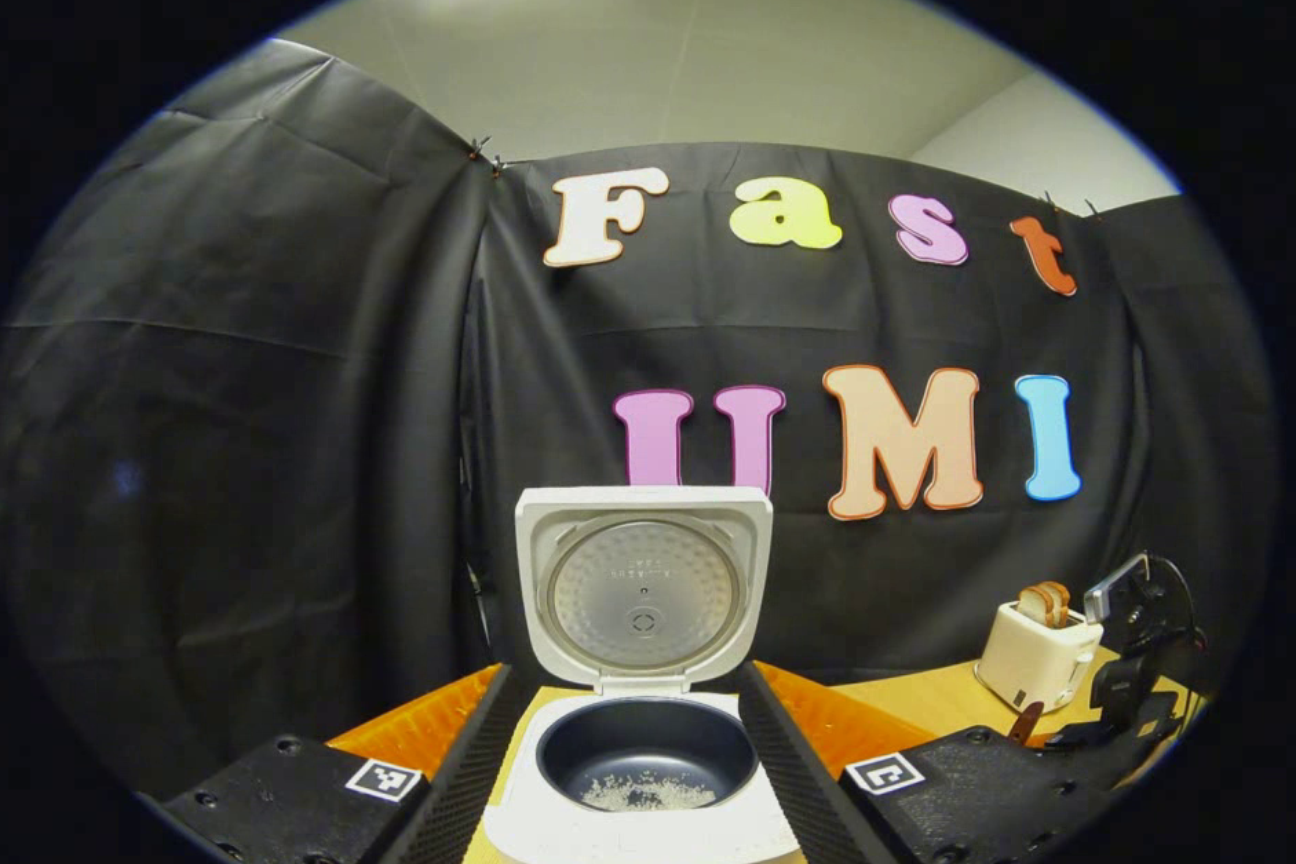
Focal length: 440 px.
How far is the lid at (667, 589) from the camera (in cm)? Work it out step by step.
Real size ≈ 22.5 cm
Opposite edges: (522, 589), (762, 589)
Size in the image = 762 - 522 = 240 px
Distance = focal length * real size / size in the image = 440 * 22.5 / 240 = 41.2 cm
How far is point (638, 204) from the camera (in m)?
0.769
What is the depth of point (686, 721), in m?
0.382
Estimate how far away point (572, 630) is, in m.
0.414
